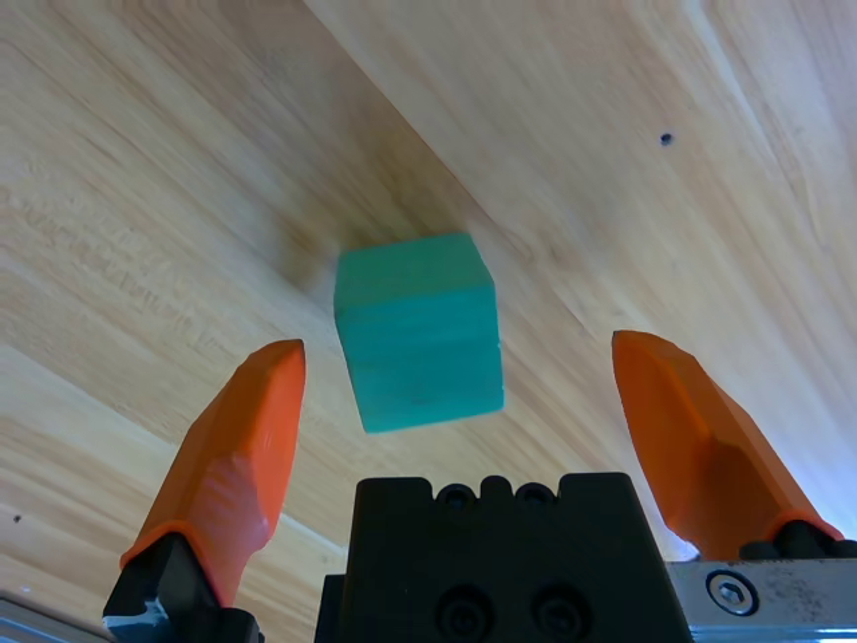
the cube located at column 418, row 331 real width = 4.0 cm.
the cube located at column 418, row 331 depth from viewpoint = 13.2 cm.
